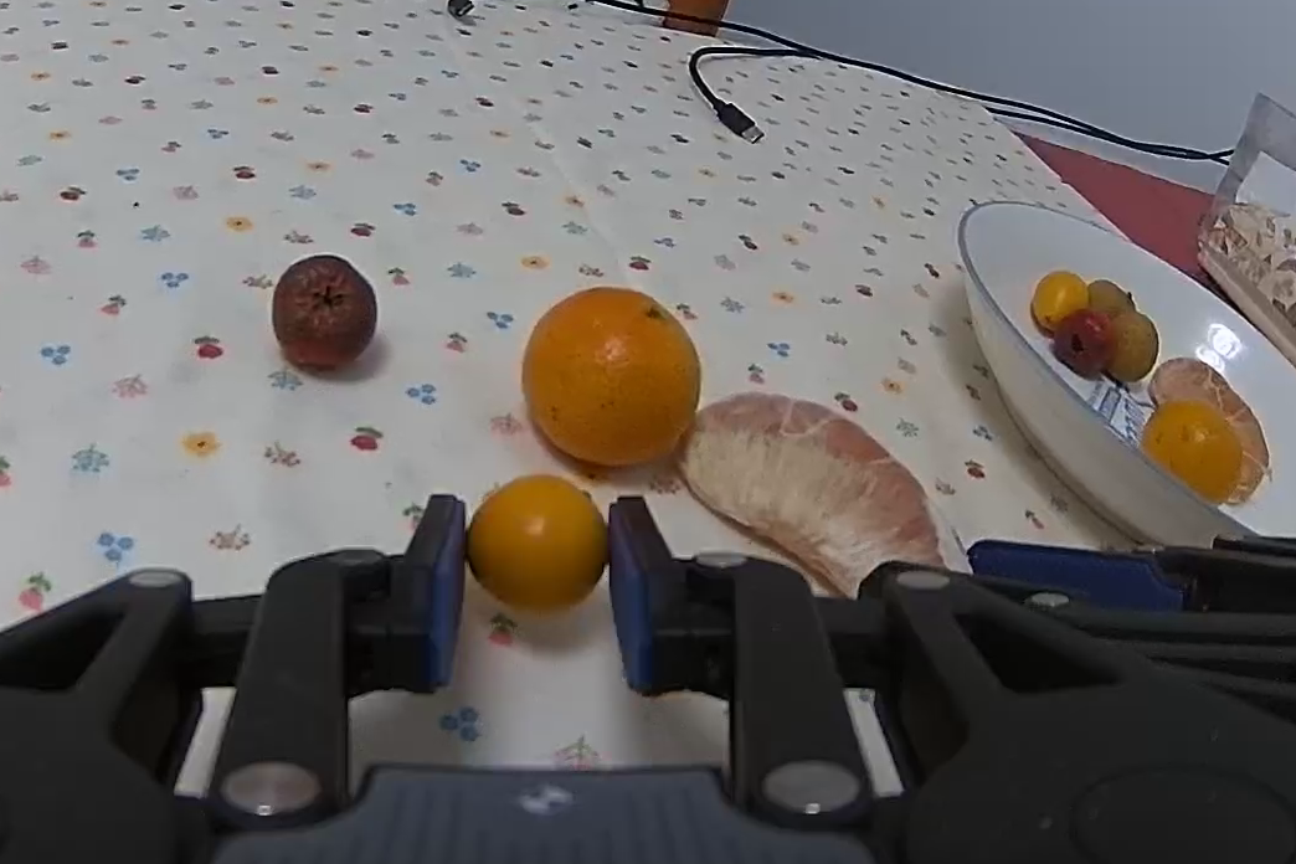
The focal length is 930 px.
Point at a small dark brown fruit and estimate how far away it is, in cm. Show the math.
Pixel: (320, 307)
Opposite edges: (324, 255), (324, 370)
Span in pixels = 370 - 255 = 115 px
Physical span ≈ 2.7 cm
Distance from the camera = focal length * physical span / span in pixels = 930 * 2.7 / 115 = 21.8 cm
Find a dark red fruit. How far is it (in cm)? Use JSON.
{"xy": [1080, 340], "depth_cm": 31.1}
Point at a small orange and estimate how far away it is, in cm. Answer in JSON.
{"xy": [1189, 436], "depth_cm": 23.9}
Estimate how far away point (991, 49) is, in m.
1.177
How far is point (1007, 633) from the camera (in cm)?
8.2
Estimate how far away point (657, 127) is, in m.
0.407
